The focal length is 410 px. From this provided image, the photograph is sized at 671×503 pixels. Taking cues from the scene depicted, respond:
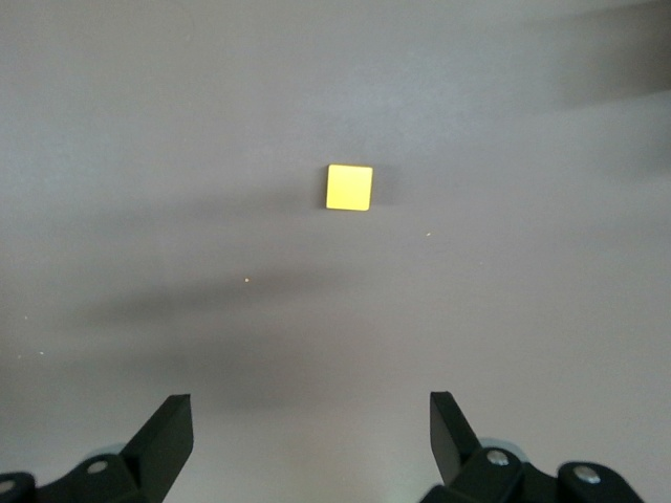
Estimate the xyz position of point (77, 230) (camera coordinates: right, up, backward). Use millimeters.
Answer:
(-339, 30, -522)

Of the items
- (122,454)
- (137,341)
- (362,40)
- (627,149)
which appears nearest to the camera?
(122,454)

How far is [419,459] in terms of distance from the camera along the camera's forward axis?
61.3 cm

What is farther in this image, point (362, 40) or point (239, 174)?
point (239, 174)

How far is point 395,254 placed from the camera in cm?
53.2

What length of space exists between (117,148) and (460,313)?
491 mm

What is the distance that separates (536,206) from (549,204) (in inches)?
0.69

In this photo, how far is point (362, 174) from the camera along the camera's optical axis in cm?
46.1

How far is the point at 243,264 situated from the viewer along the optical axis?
535mm

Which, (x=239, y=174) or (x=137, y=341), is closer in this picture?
(x=239, y=174)

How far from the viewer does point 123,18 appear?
460 mm

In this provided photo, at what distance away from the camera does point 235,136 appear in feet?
1.622

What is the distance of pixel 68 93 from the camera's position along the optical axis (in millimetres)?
480

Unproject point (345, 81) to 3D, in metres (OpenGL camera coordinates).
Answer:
(0.009, 0.204, -0.479)

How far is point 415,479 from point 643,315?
1.331 ft

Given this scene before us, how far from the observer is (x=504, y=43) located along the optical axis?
468 millimetres

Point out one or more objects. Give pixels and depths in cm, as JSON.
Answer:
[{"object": "yellow block", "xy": [348, 188], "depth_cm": 46.5}]

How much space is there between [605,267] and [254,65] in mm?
518
